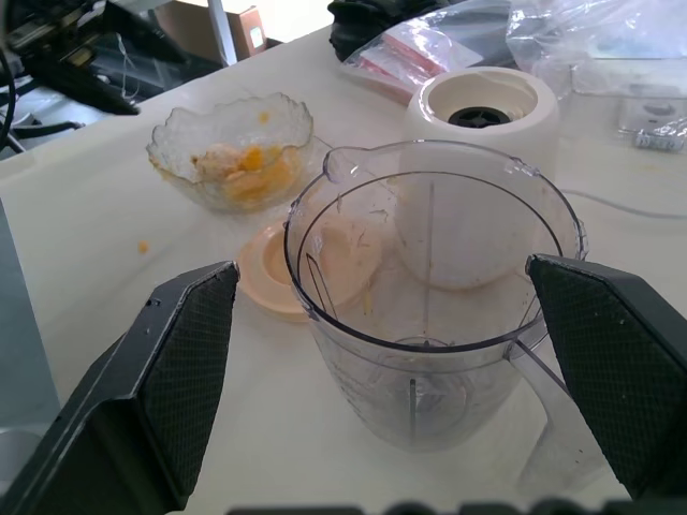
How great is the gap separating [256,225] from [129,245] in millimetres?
143

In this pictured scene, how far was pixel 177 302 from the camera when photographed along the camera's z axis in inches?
2.83

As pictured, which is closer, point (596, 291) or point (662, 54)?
point (596, 291)

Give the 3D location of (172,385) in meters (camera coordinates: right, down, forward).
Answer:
(-0.025, 0.020, 0.065)

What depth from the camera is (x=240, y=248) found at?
1.423 ft

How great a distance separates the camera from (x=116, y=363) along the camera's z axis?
6.1 centimetres

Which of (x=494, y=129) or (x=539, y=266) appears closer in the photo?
(x=539, y=266)

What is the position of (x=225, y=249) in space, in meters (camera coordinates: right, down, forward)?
(-0.114, -0.007, 0.435)

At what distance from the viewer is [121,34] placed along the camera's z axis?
335 millimetres

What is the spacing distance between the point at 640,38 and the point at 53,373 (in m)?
0.733

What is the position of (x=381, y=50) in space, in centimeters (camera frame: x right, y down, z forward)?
(6.5, -30.3, 62.0)

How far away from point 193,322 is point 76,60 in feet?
1.057

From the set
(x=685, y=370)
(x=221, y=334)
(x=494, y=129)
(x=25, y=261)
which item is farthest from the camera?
(x=25, y=261)

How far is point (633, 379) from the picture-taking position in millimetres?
67

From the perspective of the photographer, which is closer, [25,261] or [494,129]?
[494,129]

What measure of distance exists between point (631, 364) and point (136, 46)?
15.49 inches

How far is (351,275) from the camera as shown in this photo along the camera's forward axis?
29.4 centimetres

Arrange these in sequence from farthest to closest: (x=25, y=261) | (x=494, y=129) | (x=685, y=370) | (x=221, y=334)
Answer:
(x=25, y=261) → (x=494, y=129) → (x=221, y=334) → (x=685, y=370)

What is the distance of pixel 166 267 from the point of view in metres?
0.430

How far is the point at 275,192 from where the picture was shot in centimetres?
45.0

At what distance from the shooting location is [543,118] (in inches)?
11.53

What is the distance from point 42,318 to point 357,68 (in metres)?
0.512

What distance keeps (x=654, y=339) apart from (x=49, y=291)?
0.507 meters
